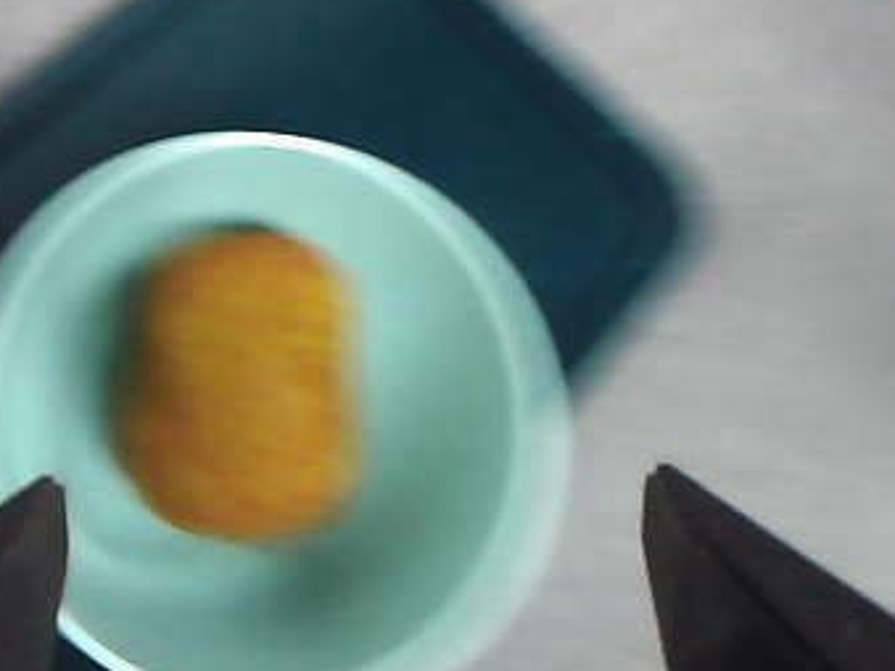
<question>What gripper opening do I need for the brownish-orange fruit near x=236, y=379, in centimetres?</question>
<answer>5.6 centimetres</answer>
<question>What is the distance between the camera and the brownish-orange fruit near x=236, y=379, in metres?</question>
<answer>0.264 metres</answer>
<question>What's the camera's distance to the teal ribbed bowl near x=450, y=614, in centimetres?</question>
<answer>25.6 centimetres</answer>
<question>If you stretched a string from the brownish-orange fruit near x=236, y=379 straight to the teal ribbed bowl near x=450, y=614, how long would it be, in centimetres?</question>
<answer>6.8 centimetres</answer>
